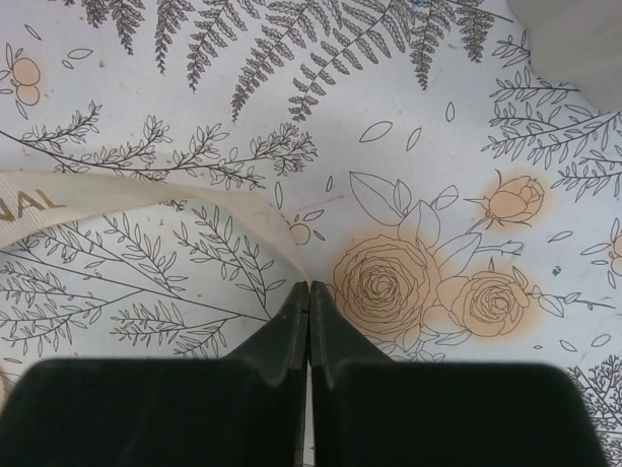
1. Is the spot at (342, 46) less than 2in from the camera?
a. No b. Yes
a. No
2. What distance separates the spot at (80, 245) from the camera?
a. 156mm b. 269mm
a. 156mm
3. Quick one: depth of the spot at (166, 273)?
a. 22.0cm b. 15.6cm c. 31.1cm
b. 15.6cm
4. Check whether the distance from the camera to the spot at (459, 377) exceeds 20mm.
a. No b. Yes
b. Yes
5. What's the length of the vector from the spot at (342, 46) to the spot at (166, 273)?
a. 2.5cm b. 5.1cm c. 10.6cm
c. 10.6cm
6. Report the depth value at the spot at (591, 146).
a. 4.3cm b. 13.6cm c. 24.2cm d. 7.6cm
b. 13.6cm
